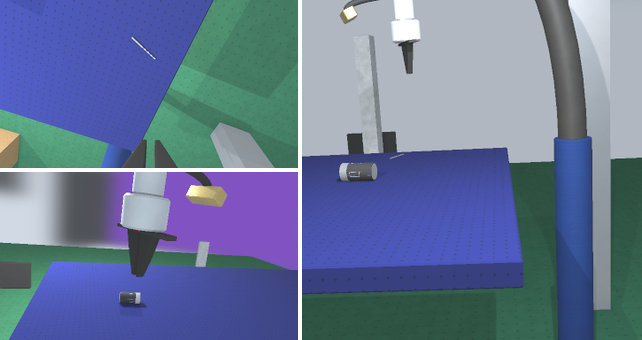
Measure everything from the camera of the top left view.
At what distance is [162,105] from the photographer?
4.192 ft

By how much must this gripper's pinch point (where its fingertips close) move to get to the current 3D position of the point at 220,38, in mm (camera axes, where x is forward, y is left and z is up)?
(893, -447, 339)

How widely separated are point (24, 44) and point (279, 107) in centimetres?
154.5

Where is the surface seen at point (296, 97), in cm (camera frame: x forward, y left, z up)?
(120.9, -106.5, -9.6)

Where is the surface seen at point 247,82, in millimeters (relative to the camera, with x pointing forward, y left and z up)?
(1174, -689, 8)

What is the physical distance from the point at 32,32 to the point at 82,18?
0.10m

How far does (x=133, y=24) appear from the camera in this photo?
11.55 inches

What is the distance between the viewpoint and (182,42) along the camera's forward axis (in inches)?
11.95

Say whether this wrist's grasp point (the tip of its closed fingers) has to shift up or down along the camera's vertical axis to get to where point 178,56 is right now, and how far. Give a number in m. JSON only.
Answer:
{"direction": "up", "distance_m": 0.108}

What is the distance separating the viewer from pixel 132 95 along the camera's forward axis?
1.162ft

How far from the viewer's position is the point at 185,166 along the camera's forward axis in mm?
1554

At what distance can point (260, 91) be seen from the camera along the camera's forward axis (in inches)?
47.23

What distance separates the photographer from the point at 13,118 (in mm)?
1379

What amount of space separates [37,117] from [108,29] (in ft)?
0.88

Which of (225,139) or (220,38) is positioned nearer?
(220,38)

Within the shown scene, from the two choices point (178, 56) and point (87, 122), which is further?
point (87, 122)

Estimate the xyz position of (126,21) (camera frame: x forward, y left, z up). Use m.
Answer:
(0.292, 0.038, 0.108)

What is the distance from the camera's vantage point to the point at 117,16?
0.29 m

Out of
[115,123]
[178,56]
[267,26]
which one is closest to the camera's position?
[178,56]

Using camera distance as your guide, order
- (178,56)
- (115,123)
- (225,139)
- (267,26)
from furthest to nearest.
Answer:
(225,139) > (267,26) > (115,123) > (178,56)

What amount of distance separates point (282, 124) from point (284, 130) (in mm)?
64

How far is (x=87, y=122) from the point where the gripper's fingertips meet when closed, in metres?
0.27

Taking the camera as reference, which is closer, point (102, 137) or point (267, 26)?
point (102, 137)

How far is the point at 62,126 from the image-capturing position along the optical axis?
0.40 meters

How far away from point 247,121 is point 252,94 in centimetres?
24.6

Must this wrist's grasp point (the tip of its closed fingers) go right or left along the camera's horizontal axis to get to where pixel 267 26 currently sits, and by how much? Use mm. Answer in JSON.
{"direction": "right", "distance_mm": 714}

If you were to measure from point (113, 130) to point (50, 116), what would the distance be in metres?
0.15
